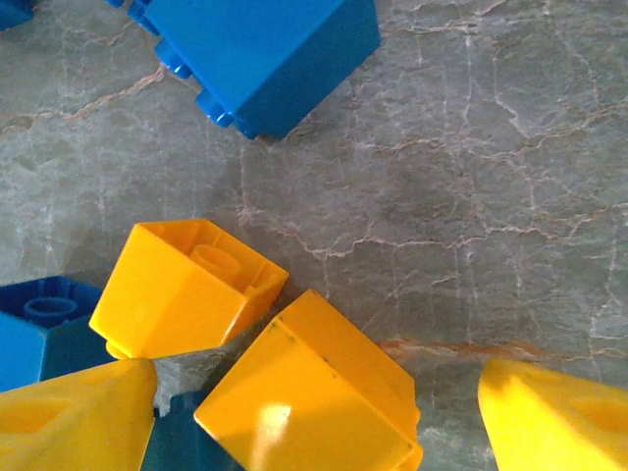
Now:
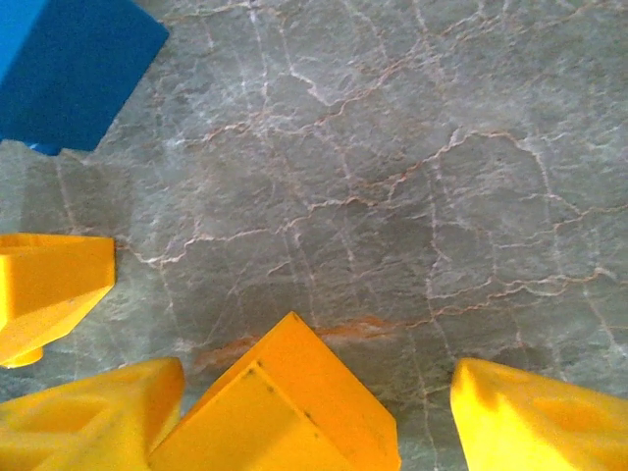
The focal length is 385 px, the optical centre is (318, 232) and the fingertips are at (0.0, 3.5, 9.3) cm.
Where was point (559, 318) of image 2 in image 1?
out of view
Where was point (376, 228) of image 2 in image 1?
[550, 260]
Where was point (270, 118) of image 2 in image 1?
[465, 139]
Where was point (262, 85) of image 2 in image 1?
[464, 107]
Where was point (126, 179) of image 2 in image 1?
[307, 171]
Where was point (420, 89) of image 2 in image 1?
[625, 137]
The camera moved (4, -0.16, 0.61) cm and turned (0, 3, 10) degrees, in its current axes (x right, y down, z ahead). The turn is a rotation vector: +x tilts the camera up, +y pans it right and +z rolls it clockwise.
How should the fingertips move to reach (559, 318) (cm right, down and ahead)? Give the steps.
Same point in image 1: out of view, so can't triangulate
Depth by eye ≈ 8.8 cm
Right of the camera = (x - centre x) * depth / focal length = (559 - 318) * 8.8 / 385 = 5.5 cm
Down from the camera = (y - centre y) * depth / focal length = (318 - 232) * 8.8 / 385 = 2.0 cm
Offset = (right, down, depth) - fingertips = (5.5, 2.0, 8.8) - (0.0, 3.5, 9.3) = (5.5, -1.5, -0.5) cm
Between the fingers? no
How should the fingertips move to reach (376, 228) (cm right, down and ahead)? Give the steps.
Same point in image 1: (550, 260)
Lens distortion: small
Without the rotation = (550, 260) rotated by (0, -3, -10) degrees = (525, 221)
Parallax in x = 525 - 376 = 149 px
Pixels from centre = 525 - 318 = 207 px
Depth = (focal length * move right - pixels from centre * move ahead) / parallax = (385 * 4 - 207 * 0.61) / 149 = (1540 - 126.27) / 149 = 1413.73 / 149 = 9.5 cm
Right of the camera = (x - centre x) * depth / focal length = (376 - 318) * 9.5 / 385 = 1.4 cm
Down from the camera = (y - centre y) * depth / focal length = (228 - 232) * 9.5 / 385 = -0.1 cm
Offset = (right, down, depth) - fingertips = (1.4, -0.1, 9.5) - (0.0, 3.5, 9.3) = (1.4, -3.6, 0.2) cm
Between the fingers? no
